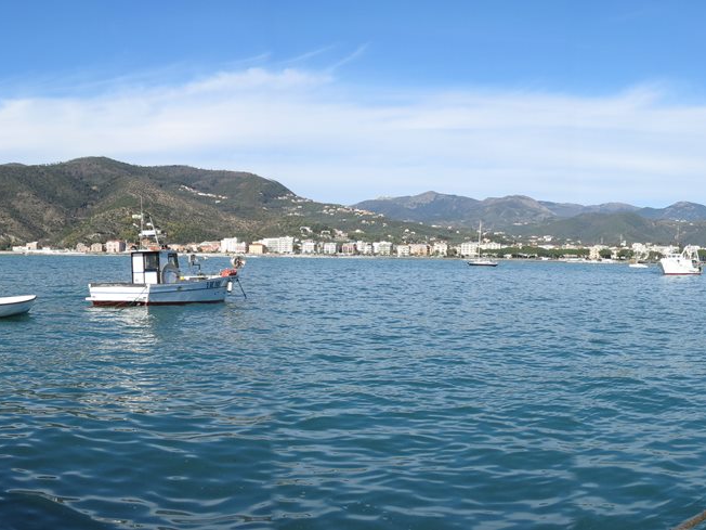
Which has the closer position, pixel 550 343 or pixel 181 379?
pixel 181 379

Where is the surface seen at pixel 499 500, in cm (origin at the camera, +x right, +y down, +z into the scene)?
(111, 174, 821)

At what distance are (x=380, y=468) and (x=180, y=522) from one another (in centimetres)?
203

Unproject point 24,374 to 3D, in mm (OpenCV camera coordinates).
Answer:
(-4294, 1510, 16885)

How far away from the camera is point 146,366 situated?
59.4 feet

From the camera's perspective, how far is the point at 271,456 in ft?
33.0

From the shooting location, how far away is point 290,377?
1618cm

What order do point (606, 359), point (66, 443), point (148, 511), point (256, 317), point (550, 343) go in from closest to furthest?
point (148, 511) → point (66, 443) → point (606, 359) → point (550, 343) → point (256, 317)

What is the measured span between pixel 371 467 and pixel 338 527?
1878 millimetres

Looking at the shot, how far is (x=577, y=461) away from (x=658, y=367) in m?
8.35

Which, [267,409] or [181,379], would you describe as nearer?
[267,409]

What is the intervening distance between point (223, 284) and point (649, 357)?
787 inches

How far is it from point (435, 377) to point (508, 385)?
50.9 inches

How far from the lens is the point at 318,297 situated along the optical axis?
4458cm

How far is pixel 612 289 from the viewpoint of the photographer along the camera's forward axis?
210 ft

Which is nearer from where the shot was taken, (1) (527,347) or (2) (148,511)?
(2) (148,511)

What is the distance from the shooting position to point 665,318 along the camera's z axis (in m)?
33.1

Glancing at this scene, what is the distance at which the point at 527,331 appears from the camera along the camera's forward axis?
2630cm

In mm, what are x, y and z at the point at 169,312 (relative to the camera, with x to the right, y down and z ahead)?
(-4678, 1311, 32666)

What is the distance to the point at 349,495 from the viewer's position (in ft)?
27.8

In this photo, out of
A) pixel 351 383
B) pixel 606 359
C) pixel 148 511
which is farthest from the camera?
pixel 606 359

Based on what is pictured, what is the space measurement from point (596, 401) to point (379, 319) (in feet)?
56.5

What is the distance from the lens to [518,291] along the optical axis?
192ft
